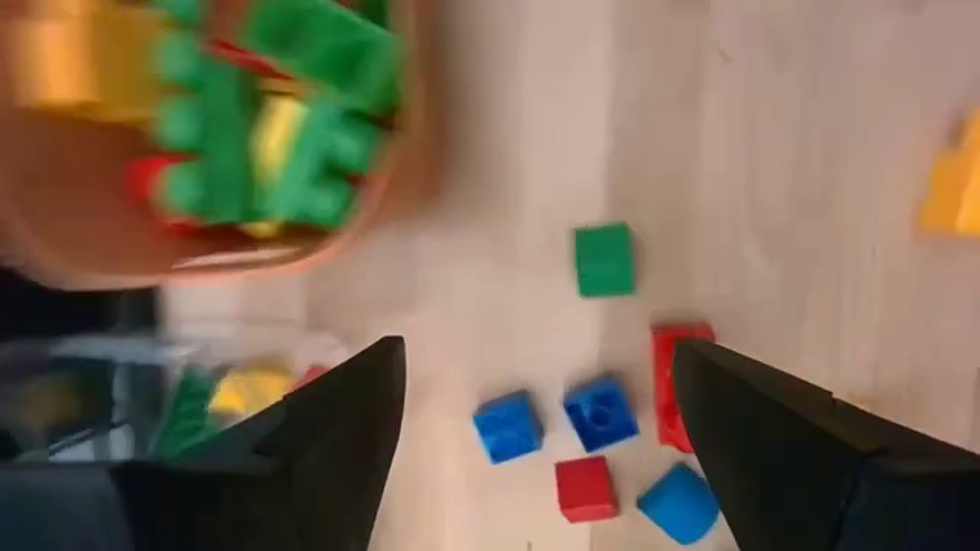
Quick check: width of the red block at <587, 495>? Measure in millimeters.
I'd put it at 32 millimeters.
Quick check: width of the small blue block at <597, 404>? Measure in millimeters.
I'd put it at 32 millimeters.
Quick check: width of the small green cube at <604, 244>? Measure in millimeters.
I'd put it at 31 millimeters.
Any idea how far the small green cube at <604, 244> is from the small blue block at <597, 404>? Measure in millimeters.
It's about 89 millimeters.
